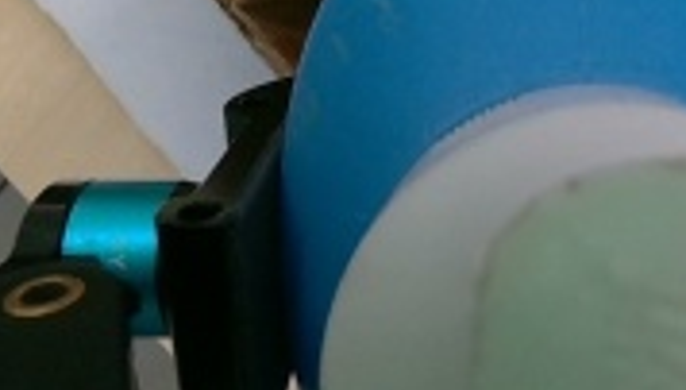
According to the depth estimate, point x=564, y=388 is 5.6 cm from the camera.
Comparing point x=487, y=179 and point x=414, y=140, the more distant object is point x=414, y=140.
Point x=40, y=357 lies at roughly 7.1 cm from the camera.
